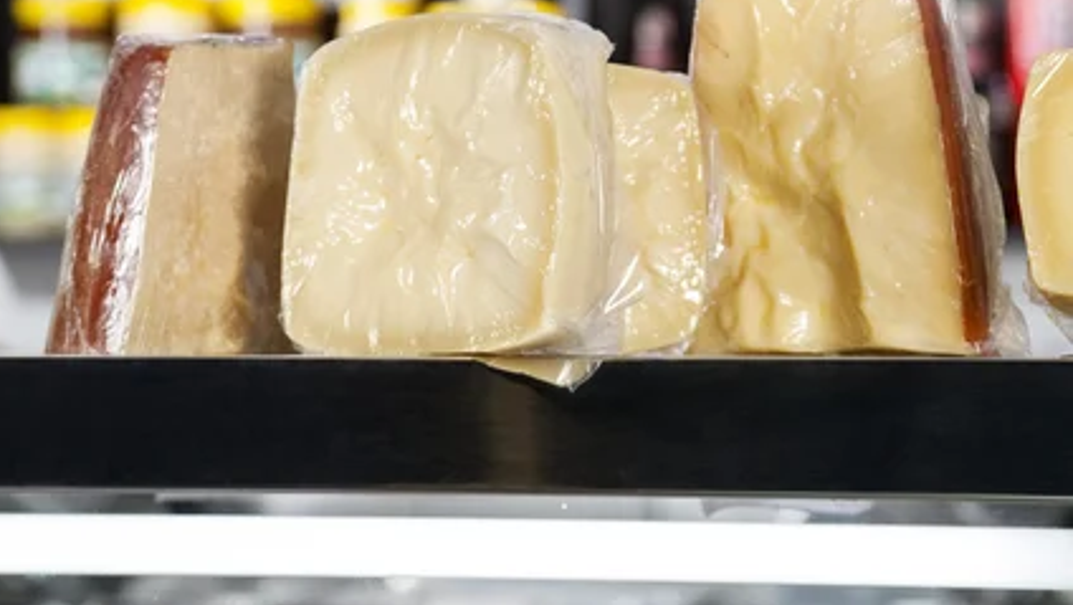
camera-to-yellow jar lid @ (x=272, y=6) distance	260 centimetres
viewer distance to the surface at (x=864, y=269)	147 centimetres
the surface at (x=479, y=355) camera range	144 centimetres
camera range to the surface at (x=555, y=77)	146 centimetres
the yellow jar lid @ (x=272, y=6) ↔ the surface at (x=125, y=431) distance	120 centimetres
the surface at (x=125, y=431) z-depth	143 centimetres
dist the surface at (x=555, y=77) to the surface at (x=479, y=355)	14 centimetres
